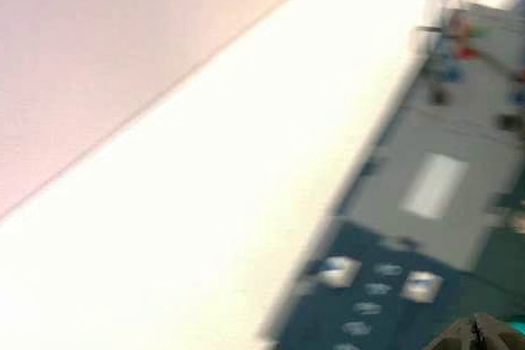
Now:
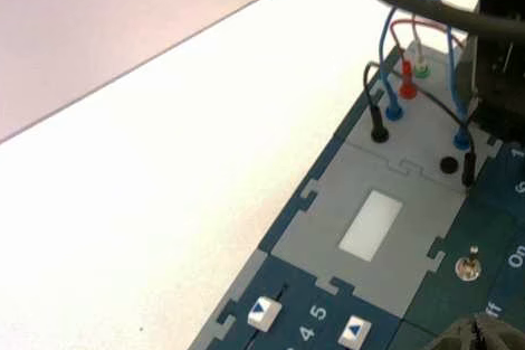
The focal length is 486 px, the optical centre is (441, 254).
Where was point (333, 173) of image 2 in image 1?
[397, 139]
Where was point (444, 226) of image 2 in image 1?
[504, 182]
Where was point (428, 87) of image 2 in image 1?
[486, 47]
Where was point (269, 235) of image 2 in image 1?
[341, 200]
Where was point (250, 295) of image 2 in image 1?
[330, 255]
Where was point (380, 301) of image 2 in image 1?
[446, 257]
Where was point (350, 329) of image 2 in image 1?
[419, 282]
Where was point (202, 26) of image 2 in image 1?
[273, 9]
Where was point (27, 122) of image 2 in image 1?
[135, 114]
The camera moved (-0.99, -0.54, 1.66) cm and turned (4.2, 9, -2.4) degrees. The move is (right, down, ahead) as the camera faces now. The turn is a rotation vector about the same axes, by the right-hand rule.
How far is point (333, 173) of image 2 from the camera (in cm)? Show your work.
Same point in image 1: (397, 139)
Lens distortion: small
Without the rotation = (397, 139) rotated by (-4.2, -9, 2.4) degrees = (324, 170)
Parallax in x = 324 - 333 = -9 px, too small to triangulate
Depth by eye ≈ 34.6 cm
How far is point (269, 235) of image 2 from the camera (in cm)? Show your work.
Same point in image 1: (341, 200)
Lens distortion: small
Without the rotation = (341, 200) rotated by (-4.2, -9, 2.4) degrees = (261, 228)
Parallax in x = 261 - 269 = -8 px, too small to triangulate
Depth by eye ≈ 32.8 cm
